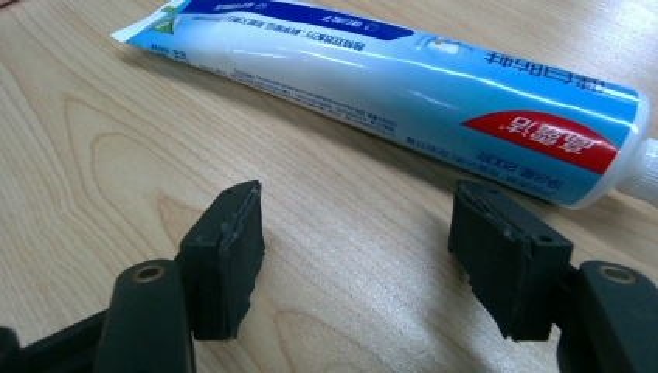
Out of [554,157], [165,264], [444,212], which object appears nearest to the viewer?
[165,264]

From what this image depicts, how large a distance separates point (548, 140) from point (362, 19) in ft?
0.235

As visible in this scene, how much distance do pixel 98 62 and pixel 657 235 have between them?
228mm

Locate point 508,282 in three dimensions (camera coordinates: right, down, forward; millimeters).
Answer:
(36, 19, 67)

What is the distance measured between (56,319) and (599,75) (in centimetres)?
22.1

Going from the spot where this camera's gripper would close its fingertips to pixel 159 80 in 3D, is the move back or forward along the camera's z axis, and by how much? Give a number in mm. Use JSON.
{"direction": "forward", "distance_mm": 35}

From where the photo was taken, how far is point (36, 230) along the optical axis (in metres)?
0.112

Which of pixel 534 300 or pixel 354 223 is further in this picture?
pixel 354 223

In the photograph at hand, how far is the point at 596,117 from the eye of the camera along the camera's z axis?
8.7 cm

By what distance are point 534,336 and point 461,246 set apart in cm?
2.5

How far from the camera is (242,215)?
3.01 inches

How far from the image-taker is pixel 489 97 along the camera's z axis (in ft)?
0.313

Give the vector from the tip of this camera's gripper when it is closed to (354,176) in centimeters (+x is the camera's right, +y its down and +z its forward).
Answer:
(0.1, -1.0, 0.9)

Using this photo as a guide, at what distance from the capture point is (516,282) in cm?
6.5

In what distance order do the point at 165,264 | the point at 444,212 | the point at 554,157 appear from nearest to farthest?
the point at 165,264, the point at 554,157, the point at 444,212

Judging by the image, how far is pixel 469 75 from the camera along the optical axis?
0.098 m

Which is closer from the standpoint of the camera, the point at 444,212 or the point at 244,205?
the point at 244,205

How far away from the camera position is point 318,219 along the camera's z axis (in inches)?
4.43

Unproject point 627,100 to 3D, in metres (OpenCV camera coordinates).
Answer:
(0.079, -0.023, 0.088)

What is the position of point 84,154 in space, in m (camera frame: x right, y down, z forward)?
(-0.093, -0.012, 0.127)

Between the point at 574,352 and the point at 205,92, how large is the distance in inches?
5.70

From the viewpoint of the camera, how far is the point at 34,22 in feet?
0.557

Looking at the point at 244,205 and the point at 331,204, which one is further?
the point at 331,204

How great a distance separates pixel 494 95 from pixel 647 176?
1.83 inches

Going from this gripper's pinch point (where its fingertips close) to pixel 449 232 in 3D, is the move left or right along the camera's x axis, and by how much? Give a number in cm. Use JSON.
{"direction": "right", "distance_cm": 3.0}

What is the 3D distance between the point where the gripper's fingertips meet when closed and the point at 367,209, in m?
0.005

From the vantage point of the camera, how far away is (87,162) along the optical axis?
0.126 meters
